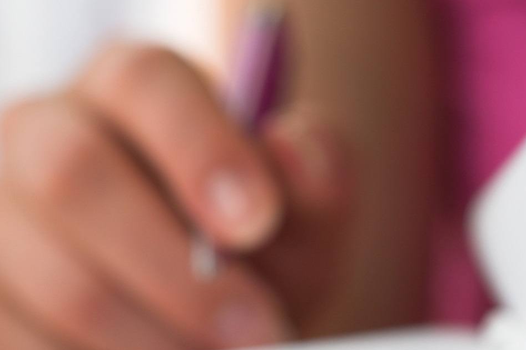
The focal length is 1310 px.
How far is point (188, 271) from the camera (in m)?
0.291
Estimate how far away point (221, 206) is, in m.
0.281
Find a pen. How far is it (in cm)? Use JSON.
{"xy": [247, 99], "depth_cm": 32.2}
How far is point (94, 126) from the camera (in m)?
0.293
